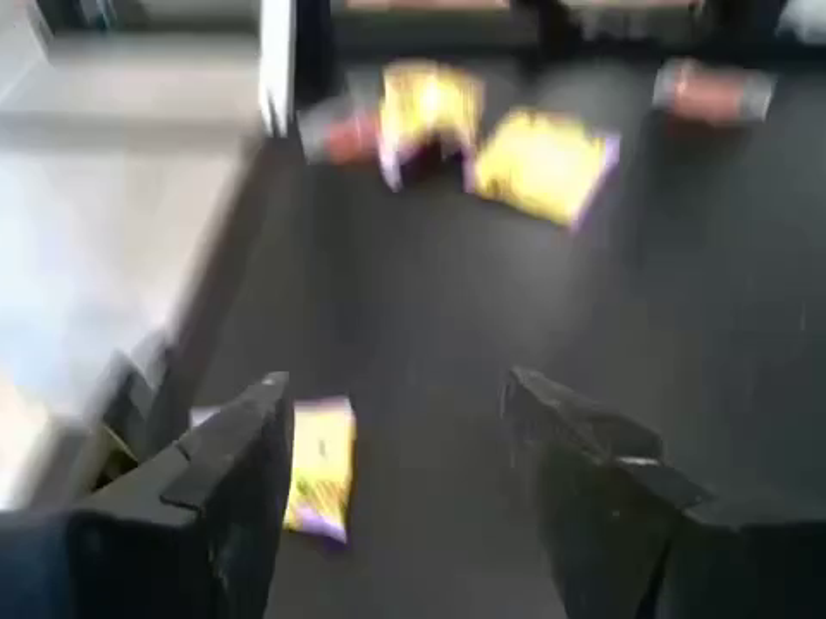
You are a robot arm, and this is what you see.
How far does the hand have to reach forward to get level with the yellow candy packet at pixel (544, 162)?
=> 31cm.
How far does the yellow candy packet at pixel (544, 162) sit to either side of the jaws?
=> 13cm to the right.
